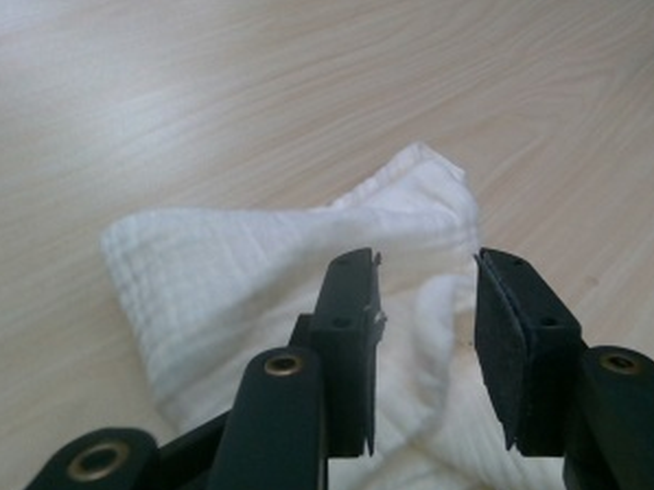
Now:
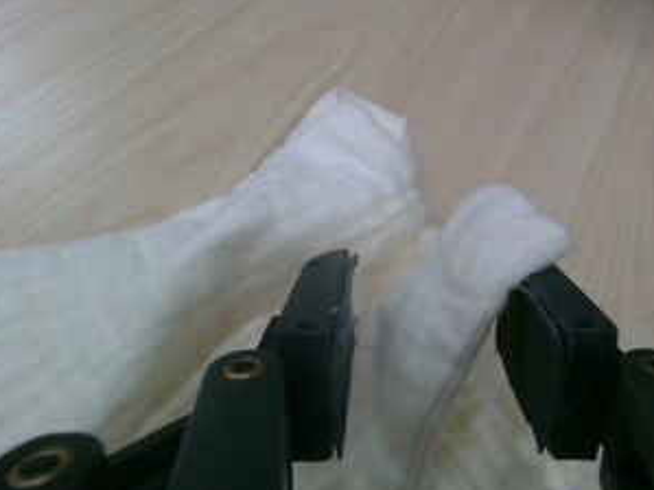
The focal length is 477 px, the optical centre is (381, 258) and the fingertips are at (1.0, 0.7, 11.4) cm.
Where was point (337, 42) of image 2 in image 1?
[535, 128]
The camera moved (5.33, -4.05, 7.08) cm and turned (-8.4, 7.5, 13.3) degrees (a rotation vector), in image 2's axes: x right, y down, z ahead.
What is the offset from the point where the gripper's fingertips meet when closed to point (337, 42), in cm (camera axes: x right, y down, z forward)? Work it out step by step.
Match in image 1: (535, 128)
Lens distortion: small
With the camera's turn undone = (535, 128) rotated by (8.4, -7.5, -13.3) degrees = (433, 28)
Shift in x = 433 − 337 = 96 px
Pixels from centre = 433 − 381 = 52 px
Depth = (focal length × move right − pixels from centre × move ahead) ÷ shift = (477 × 5.33 − 52 × 7.08) ÷ 96 = (2542.41 − 368.16) ÷ 96 = 2174.25 ÷ 96 = 22.6 cm
Right of the camera = (x − centre x) × depth ÷ focal length = (337 − 381) × 22.6 ÷ 477 = -2.1 cm
Down from the camera = (y − centre y) × depth ÷ focal length = (42 − 258) × 22.6 ÷ 477 = -10.2 cm
From the fingertips = (right, down, depth) − fingertips = (-2.1, -10.2, 22.6) − (1.0, 0.7, 11.4) = (-3.1, -10.9, 11.2) cm
Would the fingertips close on that exact spot? no
